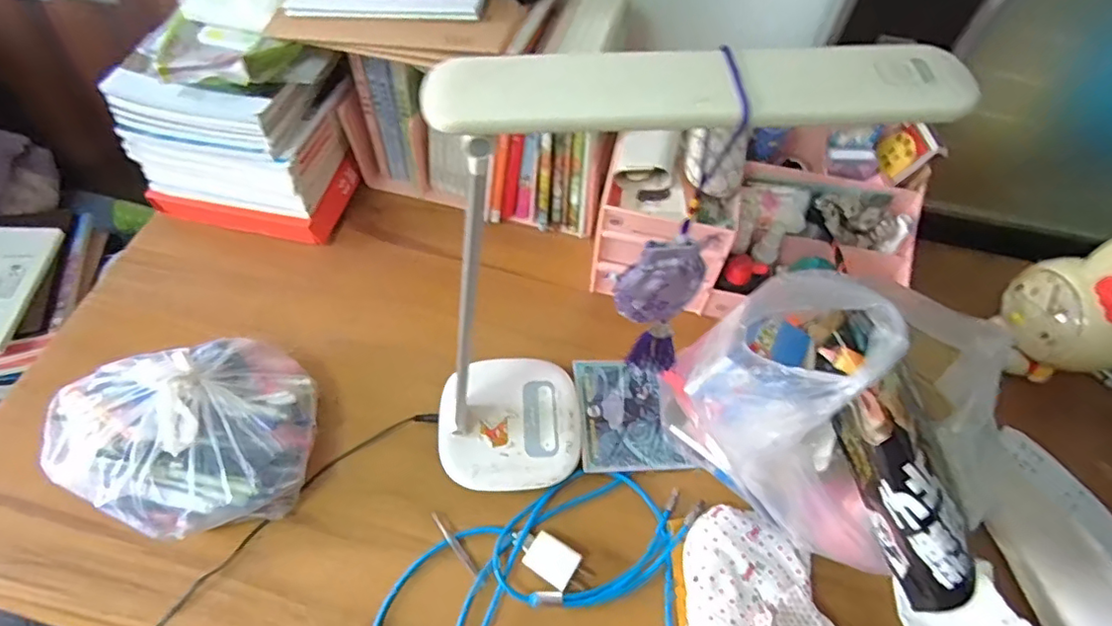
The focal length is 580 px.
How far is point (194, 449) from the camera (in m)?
0.504
